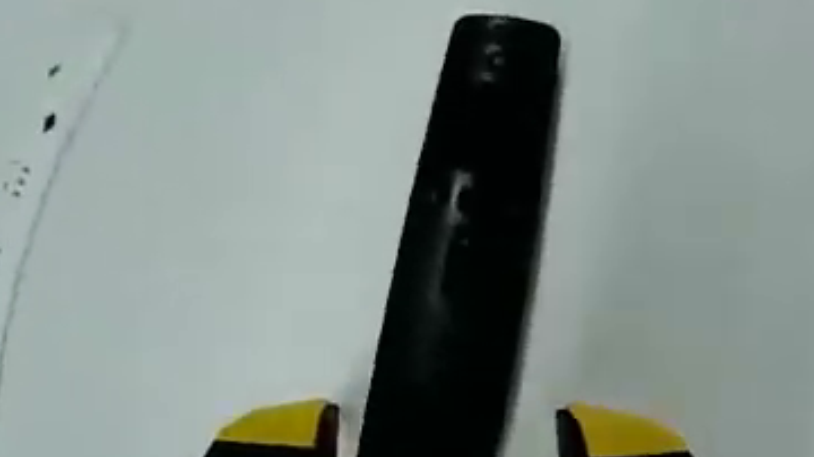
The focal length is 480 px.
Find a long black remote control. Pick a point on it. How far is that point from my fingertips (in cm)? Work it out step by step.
Where the fingertips would meet: pixel (448, 356), depth ≈ 12.4 cm
Long black remote control: pixel (435, 417), depth ≈ 11.7 cm
Ahead = object depth - fingertip depth = 11.7 - 12.4 = -0.7 cm
Right of the fingertips ≈ -0.3 cm
Down from the fingertips ≈ 1.5 cm
Distance = √(ahead² + right² + down²) = √((-0.7)² + (-0.3)² + 1.5²) = 1.7 cm
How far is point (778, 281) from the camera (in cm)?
13.3
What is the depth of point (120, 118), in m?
0.169
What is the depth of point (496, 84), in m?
0.149
